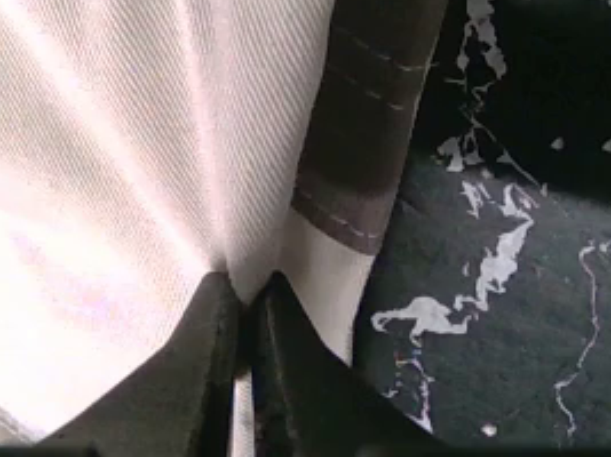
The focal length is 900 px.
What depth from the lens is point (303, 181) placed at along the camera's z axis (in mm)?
152

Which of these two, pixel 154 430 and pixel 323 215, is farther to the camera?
pixel 323 215

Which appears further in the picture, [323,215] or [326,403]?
[323,215]

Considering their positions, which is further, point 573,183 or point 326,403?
point 573,183

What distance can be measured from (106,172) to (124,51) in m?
0.02

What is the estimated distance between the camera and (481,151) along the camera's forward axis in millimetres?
154

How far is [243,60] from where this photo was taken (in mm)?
113

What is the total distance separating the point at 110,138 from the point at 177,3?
0.084ft

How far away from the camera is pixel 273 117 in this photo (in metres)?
0.12

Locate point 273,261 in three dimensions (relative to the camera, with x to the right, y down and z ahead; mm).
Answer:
(-5, 5, 134)

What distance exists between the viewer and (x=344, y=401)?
0.09 meters

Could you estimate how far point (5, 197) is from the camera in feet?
0.50

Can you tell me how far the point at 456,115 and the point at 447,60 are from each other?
0.033 feet

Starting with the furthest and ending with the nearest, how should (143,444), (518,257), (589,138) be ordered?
(518,257) → (589,138) → (143,444)

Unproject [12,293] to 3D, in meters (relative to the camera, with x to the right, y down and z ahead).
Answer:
(-0.057, 0.013, 0.173)

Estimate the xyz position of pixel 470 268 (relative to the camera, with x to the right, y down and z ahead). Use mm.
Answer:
(31, 7, 171)

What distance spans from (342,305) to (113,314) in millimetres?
46

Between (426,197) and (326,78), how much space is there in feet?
0.12

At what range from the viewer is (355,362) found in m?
0.20

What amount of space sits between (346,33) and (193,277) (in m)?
0.04

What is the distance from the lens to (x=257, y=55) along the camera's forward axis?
0.11 meters

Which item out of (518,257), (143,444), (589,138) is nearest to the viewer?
(143,444)

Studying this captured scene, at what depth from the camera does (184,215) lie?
13.4 centimetres
